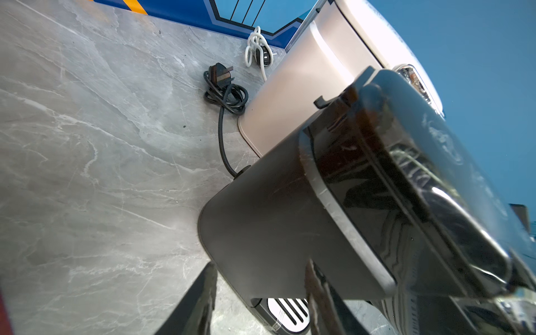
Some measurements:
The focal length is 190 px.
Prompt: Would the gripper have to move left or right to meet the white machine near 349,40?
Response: Pretty sure it's right.

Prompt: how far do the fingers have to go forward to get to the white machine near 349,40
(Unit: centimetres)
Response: Roughly 18.0 cm.

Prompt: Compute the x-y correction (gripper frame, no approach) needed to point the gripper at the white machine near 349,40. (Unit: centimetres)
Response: Move the gripper 9.6 cm right and 11.0 cm up.

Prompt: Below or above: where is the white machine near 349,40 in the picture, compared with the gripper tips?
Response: In the picture, the white machine near 349,40 is above the gripper tips.

